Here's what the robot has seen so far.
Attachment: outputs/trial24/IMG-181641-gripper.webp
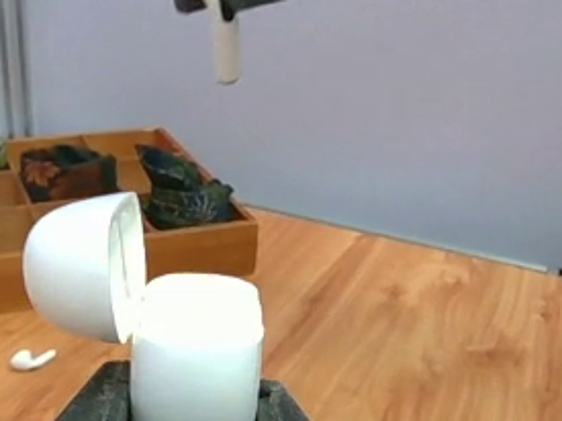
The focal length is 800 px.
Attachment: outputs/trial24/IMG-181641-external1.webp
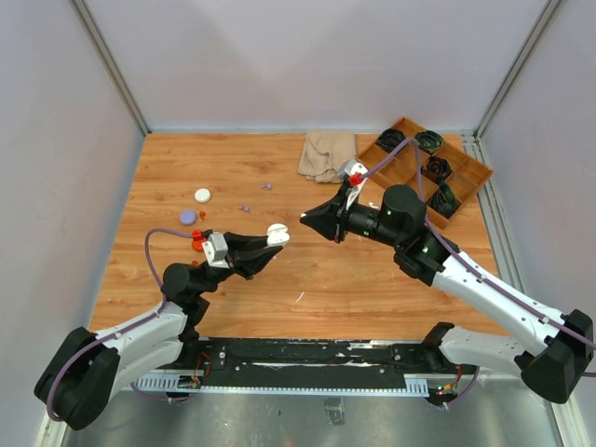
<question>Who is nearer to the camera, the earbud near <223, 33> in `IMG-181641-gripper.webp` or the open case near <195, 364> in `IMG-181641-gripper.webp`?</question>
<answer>open case</answer>
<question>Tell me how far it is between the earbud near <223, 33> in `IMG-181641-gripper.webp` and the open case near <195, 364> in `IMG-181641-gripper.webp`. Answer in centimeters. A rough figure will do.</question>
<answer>8</answer>
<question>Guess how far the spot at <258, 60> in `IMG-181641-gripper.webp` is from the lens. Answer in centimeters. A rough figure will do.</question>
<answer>86</answer>
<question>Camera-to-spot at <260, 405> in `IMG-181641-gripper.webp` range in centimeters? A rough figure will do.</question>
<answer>12</answer>
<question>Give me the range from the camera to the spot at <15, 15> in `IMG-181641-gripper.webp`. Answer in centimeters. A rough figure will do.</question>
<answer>93</answer>
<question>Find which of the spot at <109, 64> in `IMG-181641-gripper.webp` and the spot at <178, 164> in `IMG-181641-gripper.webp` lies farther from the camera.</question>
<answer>spot at <109, 64> in `IMG-181641-gripper.webp`</answer>
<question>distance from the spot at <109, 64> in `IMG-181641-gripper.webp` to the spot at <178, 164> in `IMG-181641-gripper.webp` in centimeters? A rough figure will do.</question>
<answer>30</answer>
